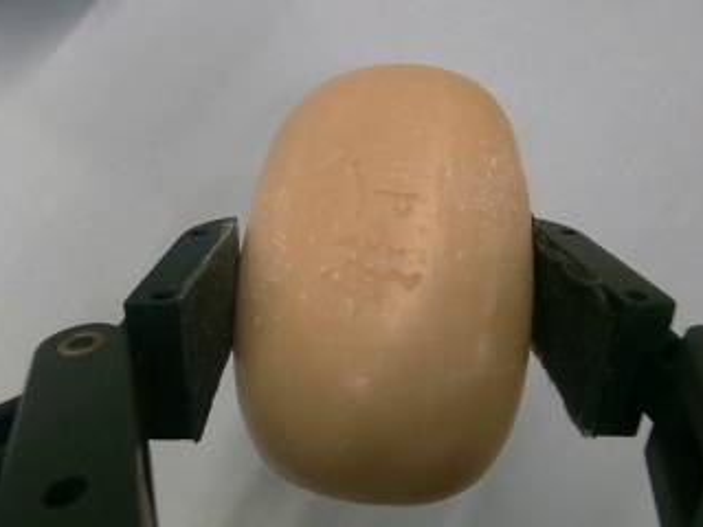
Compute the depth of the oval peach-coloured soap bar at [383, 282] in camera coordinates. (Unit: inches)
3.2 in
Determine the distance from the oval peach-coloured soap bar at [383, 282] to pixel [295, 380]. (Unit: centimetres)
2.3 cm
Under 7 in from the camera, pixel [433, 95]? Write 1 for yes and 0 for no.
1
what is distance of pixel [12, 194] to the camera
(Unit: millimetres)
165 mm
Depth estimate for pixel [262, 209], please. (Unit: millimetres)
95 mm
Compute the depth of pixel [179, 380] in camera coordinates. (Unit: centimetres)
7.5 cm
